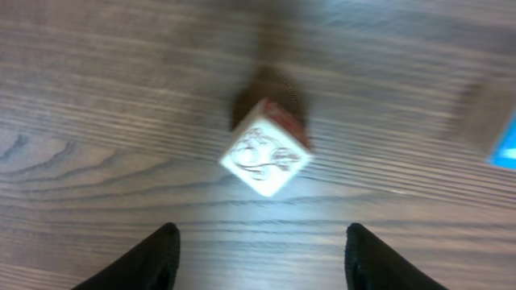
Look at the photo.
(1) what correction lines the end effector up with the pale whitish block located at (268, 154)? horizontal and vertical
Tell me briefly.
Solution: About 0.2in to the right and 0.7in up.
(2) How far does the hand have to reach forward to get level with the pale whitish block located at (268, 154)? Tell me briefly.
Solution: 1.2in or so.
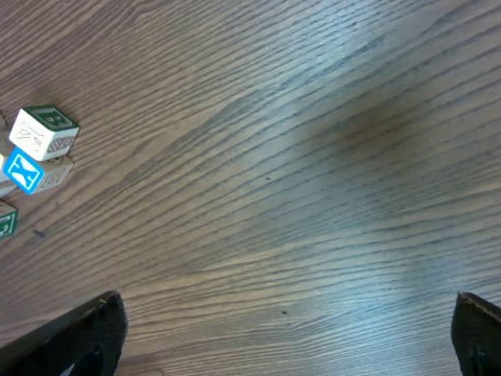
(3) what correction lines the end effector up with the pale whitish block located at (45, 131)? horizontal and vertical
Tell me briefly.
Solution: About 7.2in to the left and 0.2in up.
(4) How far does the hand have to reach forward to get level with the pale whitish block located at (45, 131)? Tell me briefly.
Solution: 6.8in or so.
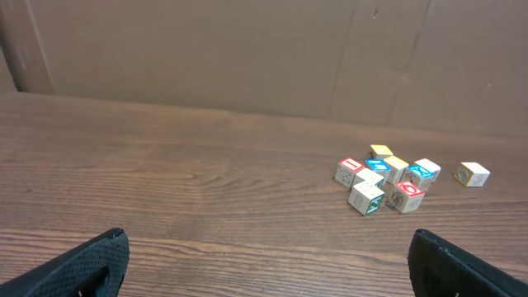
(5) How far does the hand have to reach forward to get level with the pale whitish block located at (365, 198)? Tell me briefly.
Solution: 8.4in or so.
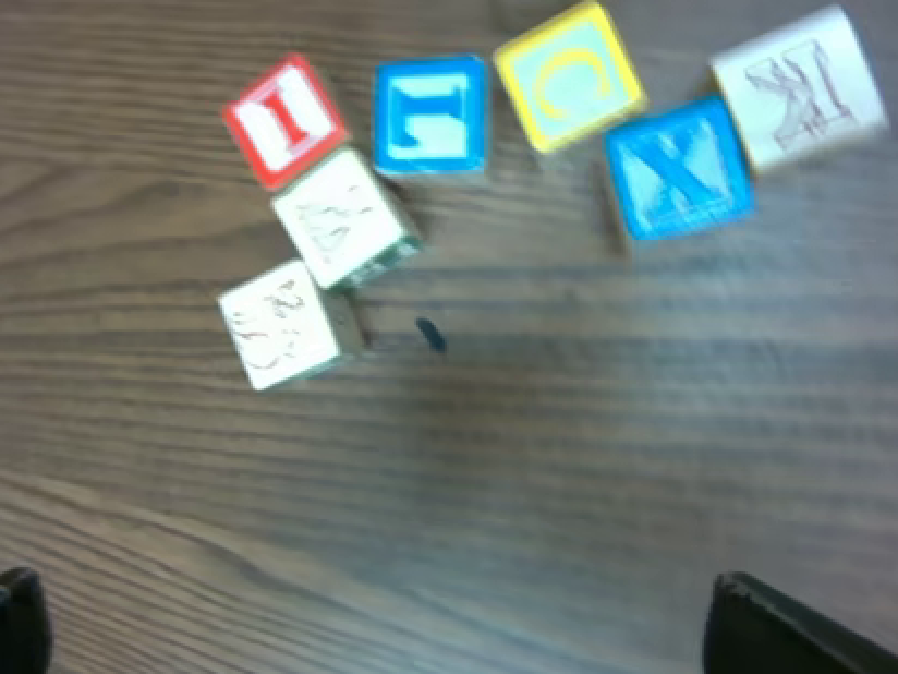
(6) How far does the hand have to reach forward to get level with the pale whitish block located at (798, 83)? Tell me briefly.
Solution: 4.2in or so.
